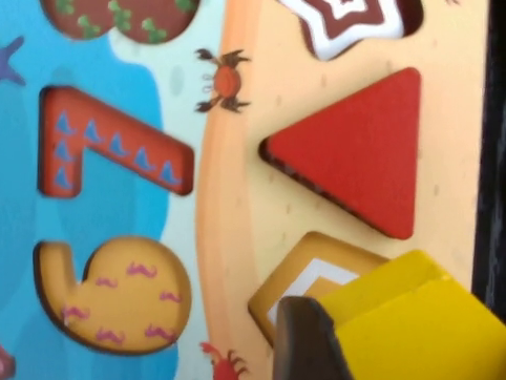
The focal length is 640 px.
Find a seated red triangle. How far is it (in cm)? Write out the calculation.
Location: (356, 153)
Opposite edges: (260, 147), (417, 154)
Span in the image = √((417 − 260)² + (154 − 147)²) = 157 px
Real span ≈ 3.2 cm
Distance = focal length × real span ÷ span in the image = 640 × 3.2 ÷ 157 = 13.0 cm
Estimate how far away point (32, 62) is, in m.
0.152
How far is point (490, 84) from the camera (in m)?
0.140
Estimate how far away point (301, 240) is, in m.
0.142
